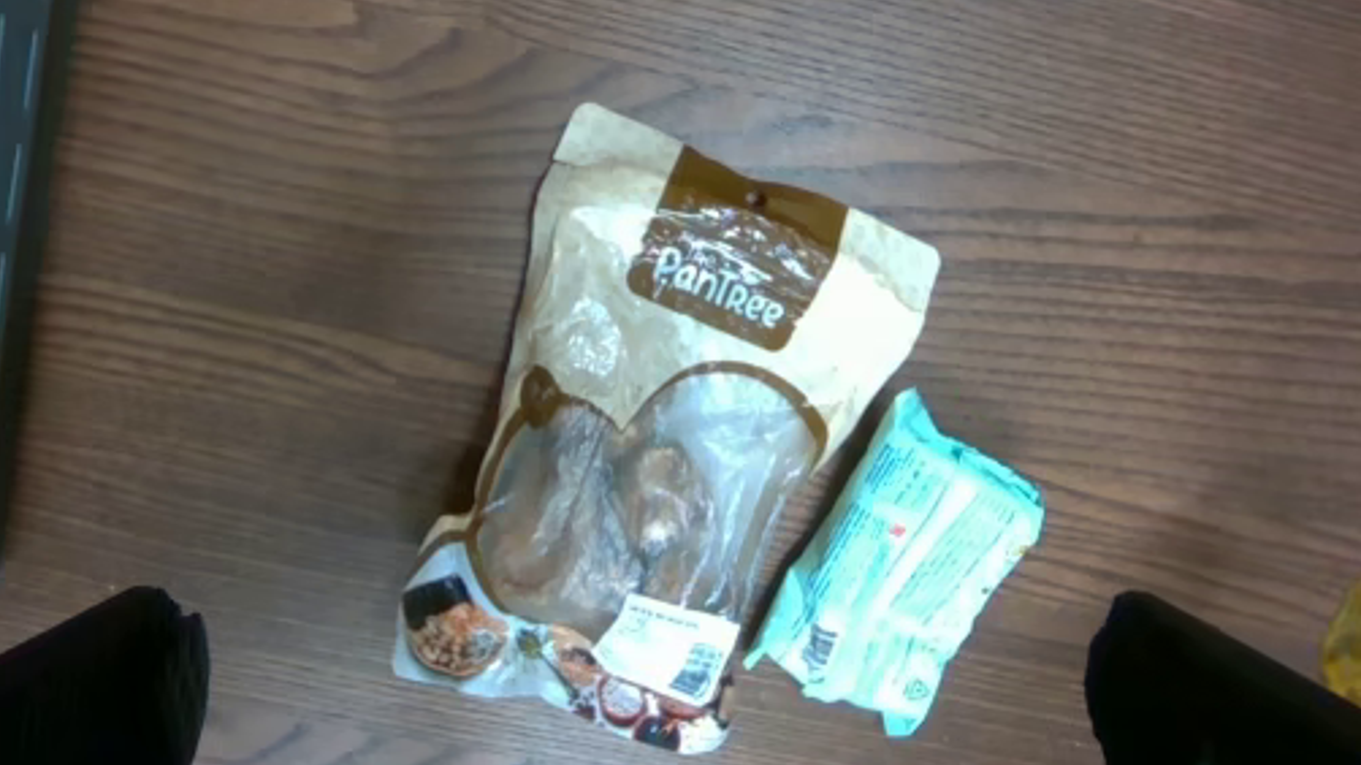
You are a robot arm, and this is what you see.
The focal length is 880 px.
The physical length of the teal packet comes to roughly 11.6 cm.
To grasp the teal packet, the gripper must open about 7.0 cm.
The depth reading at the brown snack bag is 33.7 cm.
